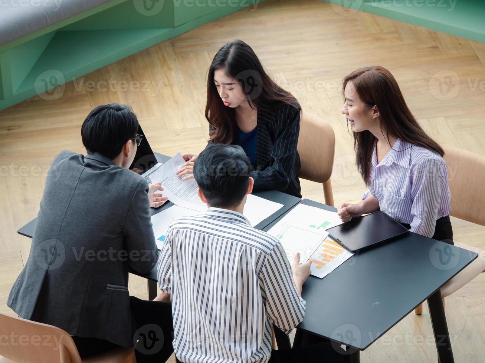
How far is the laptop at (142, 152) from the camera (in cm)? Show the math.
Edges: (139, 124), (130, 169)
Physical size ≈ 19.7 cm
Size in the image = sqrt((139 - 130)^2 + (169 - 124)^2) = 46 px
Focal length ≈ 610 px
Distance = focal length * physical size / size in the image = 610 * 19.7 / 46 = 261.2 cm
